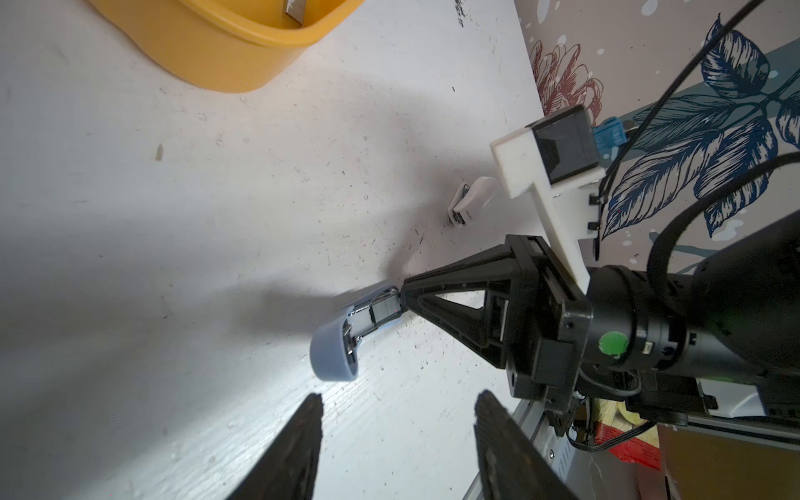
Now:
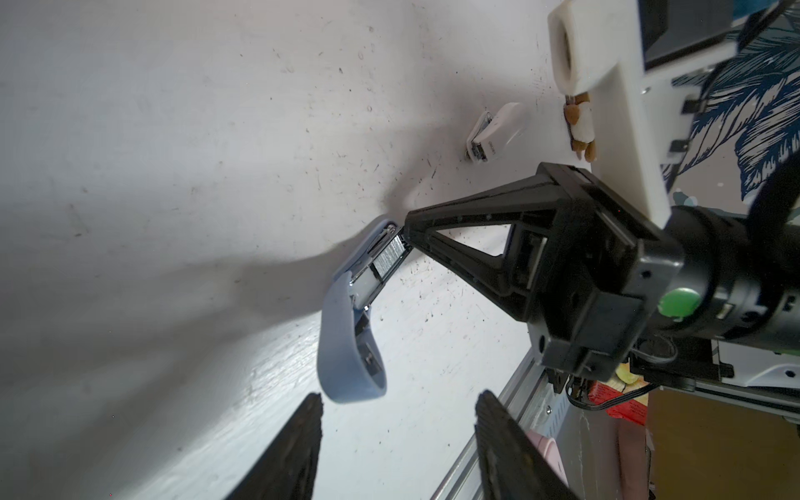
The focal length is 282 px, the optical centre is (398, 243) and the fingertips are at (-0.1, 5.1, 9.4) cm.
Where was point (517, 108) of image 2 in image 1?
[487, 181]
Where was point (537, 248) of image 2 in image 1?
[503, 308]
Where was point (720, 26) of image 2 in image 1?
[593, 158]
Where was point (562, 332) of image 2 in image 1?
[525, 370]
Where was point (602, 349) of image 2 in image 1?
[555, 384]
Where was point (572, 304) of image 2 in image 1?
[531, 350]
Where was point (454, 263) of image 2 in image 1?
[442, 321]
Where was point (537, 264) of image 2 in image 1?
[505, 321]
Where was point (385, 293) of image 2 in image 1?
[383, 343]
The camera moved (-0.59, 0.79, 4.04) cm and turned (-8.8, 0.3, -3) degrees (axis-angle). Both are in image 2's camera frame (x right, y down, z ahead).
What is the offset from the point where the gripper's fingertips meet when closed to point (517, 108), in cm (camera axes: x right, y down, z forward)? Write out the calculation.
In image 1: (487, 181)
Lens distortion: small, but non-square pixels can throw off triangulation
Depth ≈ 23.7 cm
Right of the camera ≈ 10.0 cm
Down from the camera ≈ -10.7 cm
Offset = (right, down, depth) - fingertips = (10.0, -10.7, 23.7) - (-0.1, 5.1, 9.4) = (10.1, -15.8, 14.3) cm
Is that point where the fingertips would close? no
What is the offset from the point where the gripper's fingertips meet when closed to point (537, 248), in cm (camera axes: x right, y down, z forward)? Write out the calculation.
In image 1: (503, 308)
Lens distortion: small
Corrected for the turn = (503, 308) rotated by (8.8, -0.3, 3) degrees = (496, 269)
Parallax in x = 496 - 537 = -41 px
Pixels from centre = 496 - 398 = 98 px
Depth = (focal length × move right - pixels from centre × move ahead) / parallax = (282 × (-0.59) - 98 × 4.04) / (-41) = (-166.38 - 395.92) / (-41) = -562.3 / (-41) = 13.7 cm
Right of the camera = (x - centre x) × depth / focal length = (537 - 398) × 13.7 / 282 = 6.8 cm
Down from the camera = (y - centre y) × depth / focal length = (248 - 243) × 13.7 / 282 = 0.2 cm
Offset = (right, down, depth) - fingertips = (6.8, 0.2, 13.7) - (-0.1, 5.1, 9.4) = (6.9, -4.9, 4.3) cm
Is that point where the fingertips would close? no
